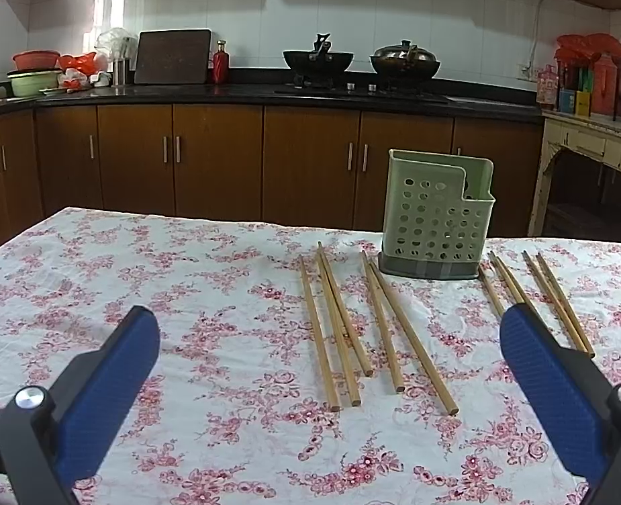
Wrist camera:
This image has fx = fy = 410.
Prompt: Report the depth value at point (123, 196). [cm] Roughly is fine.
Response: Approximately 168 centimetres.

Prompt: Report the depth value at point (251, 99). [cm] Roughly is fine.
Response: Approximately 149 centimetres.

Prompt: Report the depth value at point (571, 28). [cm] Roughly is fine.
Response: Approximately 172 centimetres.

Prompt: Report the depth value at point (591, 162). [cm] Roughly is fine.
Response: Approximately 148 centimetres.

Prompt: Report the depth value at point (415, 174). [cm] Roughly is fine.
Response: Approximately 44 centimetres.

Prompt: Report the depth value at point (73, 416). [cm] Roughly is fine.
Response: Approximately 7 centimetres.

